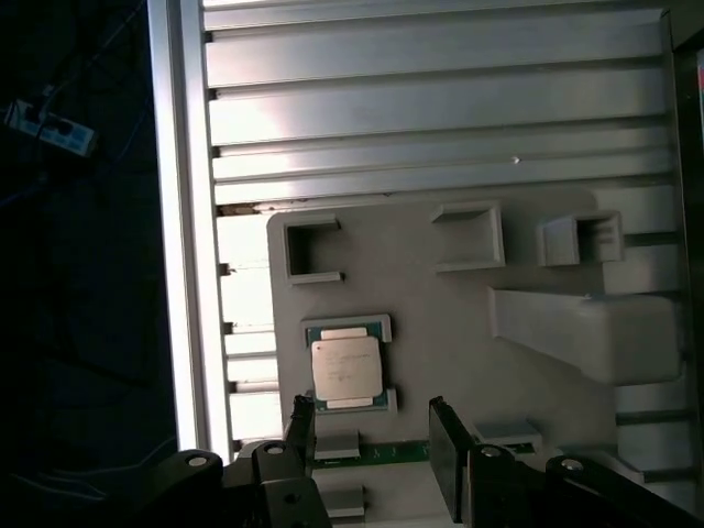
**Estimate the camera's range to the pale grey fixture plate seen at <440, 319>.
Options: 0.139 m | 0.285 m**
0.285 m

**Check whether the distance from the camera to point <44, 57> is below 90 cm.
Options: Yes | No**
No

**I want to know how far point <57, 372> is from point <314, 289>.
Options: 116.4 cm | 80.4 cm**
116.4 cm

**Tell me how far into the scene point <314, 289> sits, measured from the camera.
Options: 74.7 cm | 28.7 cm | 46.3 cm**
28.7 cm

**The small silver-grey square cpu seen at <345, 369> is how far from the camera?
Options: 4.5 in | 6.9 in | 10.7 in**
10.7 in

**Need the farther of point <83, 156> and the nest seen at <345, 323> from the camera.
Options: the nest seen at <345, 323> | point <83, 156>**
point <83, 156>

